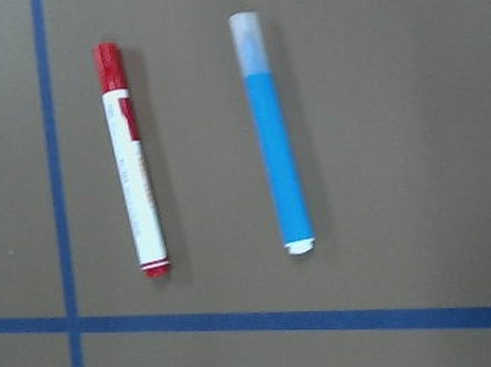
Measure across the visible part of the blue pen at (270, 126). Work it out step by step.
Actual size: about 13.0 cm
Edge pixels: (242, 13), (302, 253)
Apparent size = sqrt((302 - 242)^2 + (253 - 13)^2) = 247 px
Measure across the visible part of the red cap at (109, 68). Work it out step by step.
Actual size: about 2.9 cm
Edge pixels: (104, 43), (114, 90)
Apparent size = sqrt((114 - 104)^2 + (90 - 43)^2) = 48 px
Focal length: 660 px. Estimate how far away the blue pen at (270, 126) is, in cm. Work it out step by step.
Distance = focal length * actual size / apparent size = 660 * 13.0 / 247 = 34.7 cm
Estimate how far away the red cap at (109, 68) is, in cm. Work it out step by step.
Distance = focal length * actual size / apparent size = 660 * 2.9 / 48 = 39.9 cm
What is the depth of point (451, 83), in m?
0.317
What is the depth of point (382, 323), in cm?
33.2
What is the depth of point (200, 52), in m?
0.381
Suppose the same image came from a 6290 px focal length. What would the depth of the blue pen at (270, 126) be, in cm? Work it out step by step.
Distance = focal length * actual size / apparent size = 6290 * 13.0 / 247 = 331.1 cm
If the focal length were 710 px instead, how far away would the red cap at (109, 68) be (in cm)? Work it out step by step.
Distance = focal length * actual size / apparent size = 710 * 2.9 / 48 = 42.9 cm
